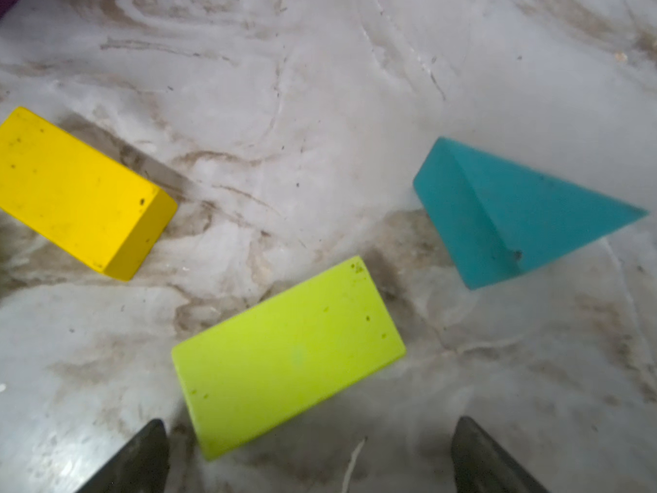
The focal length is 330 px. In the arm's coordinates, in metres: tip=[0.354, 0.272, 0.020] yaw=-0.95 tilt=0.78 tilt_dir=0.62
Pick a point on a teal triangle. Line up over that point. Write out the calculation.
Teal triangle: at (503, 213)
Spot straight below the gripper: (313, 434)
Offset right in the image ≈ 0.050 m
Offset up in the image ≈ 0.054 m
Image right, in the arm's axes = (cos(yaw), sin(yaw)) = (cos(-0.95), sin(-0.95)) = (0.582, -0.813)
Image up, in the arm's axes = (-sin(yaw), cos(yaw)) = (0.813, 0.582)
Move = offset right × image right + offset up × image up = 0.050 × (0.582, -0.813) + 0.054 × (0.813, 0.582) = (0.073, -0.009) m
New position = tip + move = (0.354, 0.272) + (0.073, -0.009) = (0.427, 0.263) m
Length of the move = √(0.073² + (-0.009)²) = 0.074 m
Already lined up (within 0.02 m)? 0.074 ≥ 0.02, so no
